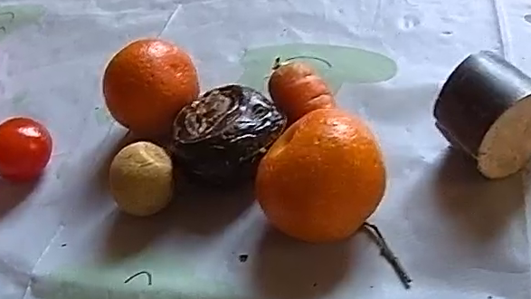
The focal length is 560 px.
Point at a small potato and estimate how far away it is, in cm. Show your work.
Location: (140, 174)
Edges: (141, 141), (141, 215)
Apparent size = 215 - 141 = 74 px
Real size: about 2.5 cm
Depth = focal length * real size / apparent size = 560 * 2.5 / 74 = 18.9 cm
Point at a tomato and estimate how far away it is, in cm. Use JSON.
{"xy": [20, 146], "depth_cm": 21.7}
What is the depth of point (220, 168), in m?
0.186
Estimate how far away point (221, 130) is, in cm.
18.8
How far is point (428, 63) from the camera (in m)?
0.218
